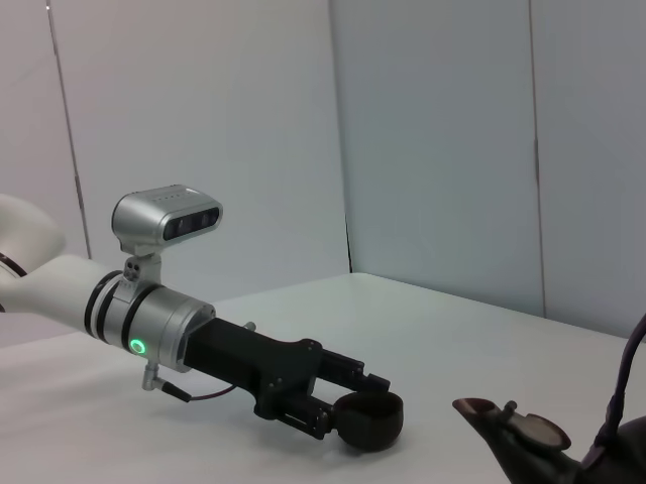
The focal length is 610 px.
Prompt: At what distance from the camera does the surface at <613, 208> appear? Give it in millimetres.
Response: 611

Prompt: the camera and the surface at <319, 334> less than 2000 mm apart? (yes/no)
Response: yes

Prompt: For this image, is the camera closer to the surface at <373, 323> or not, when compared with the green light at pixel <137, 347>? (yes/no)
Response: no

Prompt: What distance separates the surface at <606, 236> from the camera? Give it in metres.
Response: 0.624

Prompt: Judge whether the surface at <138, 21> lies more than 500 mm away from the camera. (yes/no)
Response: yes

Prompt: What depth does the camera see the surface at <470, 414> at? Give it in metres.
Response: 0.269

